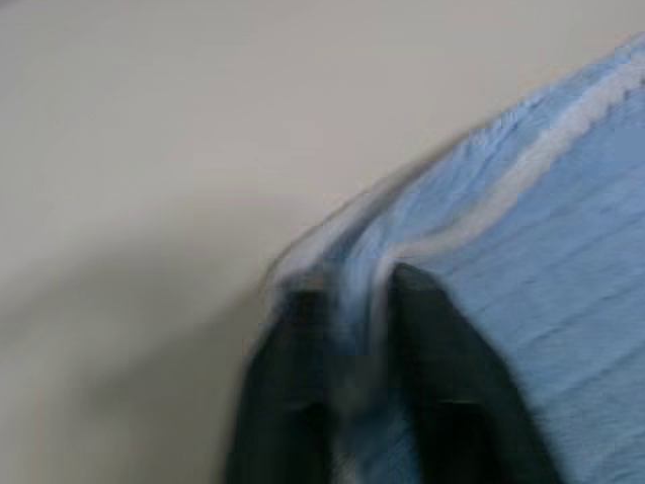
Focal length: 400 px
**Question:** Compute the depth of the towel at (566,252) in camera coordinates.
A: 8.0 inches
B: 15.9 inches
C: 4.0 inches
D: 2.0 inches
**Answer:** C

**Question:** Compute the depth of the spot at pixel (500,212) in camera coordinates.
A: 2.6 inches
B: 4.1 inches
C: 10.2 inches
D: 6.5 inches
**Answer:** B

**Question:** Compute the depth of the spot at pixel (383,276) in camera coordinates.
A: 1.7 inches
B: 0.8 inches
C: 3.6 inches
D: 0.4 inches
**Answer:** C

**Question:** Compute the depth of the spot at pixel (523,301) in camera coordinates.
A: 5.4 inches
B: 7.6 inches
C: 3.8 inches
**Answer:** C

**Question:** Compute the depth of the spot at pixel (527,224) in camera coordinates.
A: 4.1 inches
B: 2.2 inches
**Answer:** A

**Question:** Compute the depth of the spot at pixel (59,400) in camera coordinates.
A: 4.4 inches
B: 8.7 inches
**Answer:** A

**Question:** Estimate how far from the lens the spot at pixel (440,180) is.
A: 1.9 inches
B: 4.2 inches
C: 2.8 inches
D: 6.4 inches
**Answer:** B

